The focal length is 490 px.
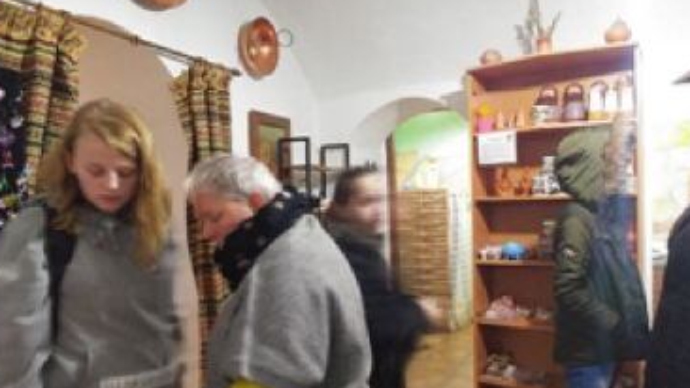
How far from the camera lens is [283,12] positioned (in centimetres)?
250

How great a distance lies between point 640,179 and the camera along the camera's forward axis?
163cm

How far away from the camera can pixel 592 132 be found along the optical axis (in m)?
1.47

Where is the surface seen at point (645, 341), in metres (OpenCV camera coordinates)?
(0.90, 0.45, 1.38)

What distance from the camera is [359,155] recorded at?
2844mm

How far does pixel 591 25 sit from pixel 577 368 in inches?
52.9

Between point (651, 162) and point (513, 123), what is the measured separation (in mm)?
518

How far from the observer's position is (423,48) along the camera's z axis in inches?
95.9

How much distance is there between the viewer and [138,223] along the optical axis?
31.5 inches

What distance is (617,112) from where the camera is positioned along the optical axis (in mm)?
1663

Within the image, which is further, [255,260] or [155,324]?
[155,324]

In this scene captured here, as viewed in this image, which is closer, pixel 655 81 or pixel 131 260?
pixel 131 260

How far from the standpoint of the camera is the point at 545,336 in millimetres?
1862

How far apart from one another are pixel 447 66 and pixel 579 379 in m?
1.57

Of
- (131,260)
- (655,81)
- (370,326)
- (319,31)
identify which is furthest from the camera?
(319,31)

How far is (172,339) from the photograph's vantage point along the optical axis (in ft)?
2.78

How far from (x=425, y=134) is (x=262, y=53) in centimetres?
178

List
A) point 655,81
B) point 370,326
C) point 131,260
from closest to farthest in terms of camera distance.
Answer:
point 131,260 < point 370,326 < point 655,81

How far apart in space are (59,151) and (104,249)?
17 centimetres

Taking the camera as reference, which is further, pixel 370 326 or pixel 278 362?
pixel 370 326

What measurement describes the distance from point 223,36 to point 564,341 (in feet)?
6.01

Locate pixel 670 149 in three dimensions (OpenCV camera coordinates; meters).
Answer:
(1.20, -0.15, 1.75)

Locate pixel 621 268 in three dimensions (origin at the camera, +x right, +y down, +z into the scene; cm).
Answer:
(82, 22, 138)
